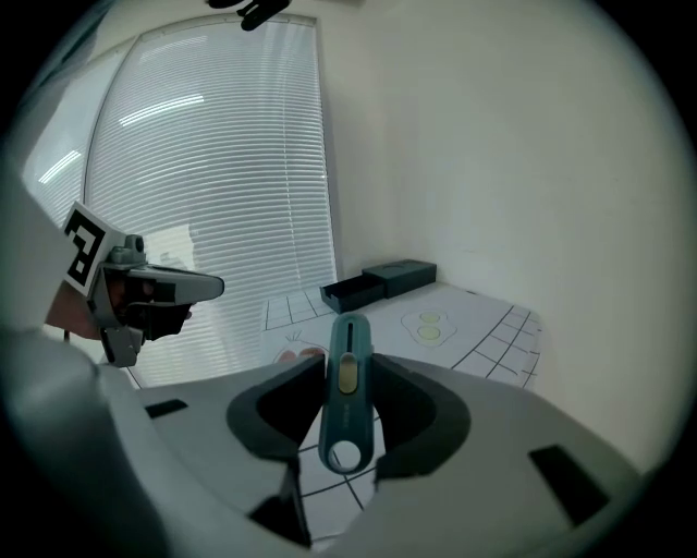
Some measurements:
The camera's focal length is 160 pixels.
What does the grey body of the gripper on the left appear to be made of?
Plastic
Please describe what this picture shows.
A gripper holds a teal utility knife above a table with a white grid-patterned covering, with an open dark box near the wall, a second gripper on the left and a window with closed blinds behind.
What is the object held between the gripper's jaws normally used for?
Cutting materials
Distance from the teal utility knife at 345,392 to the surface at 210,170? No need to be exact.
roughly 718 millimetres
